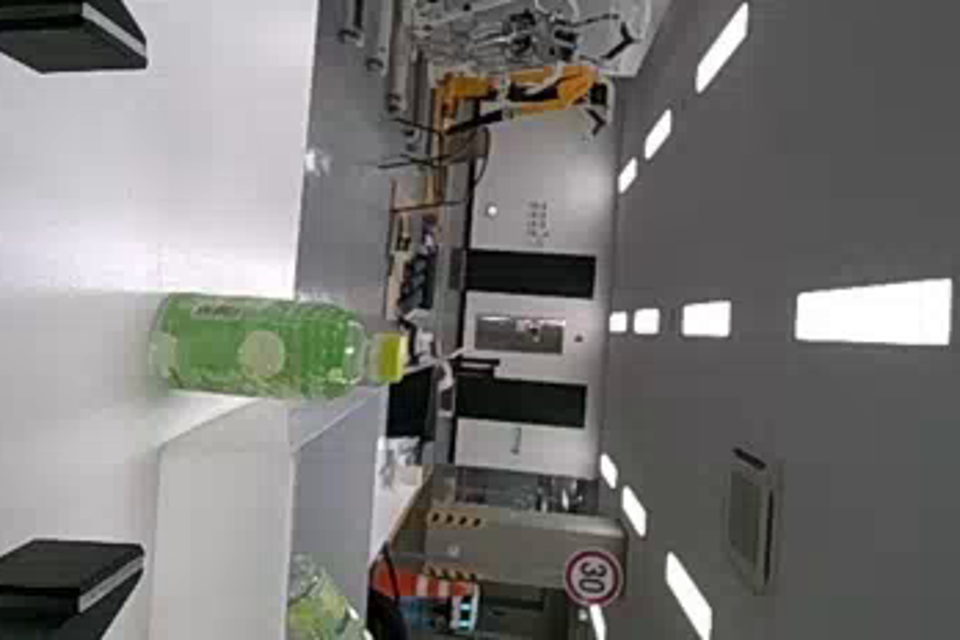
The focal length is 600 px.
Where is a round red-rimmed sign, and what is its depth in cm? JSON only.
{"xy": [591, 566], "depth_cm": 470.3}
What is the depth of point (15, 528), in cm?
27.3
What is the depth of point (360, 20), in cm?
322.7
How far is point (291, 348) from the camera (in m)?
0.358
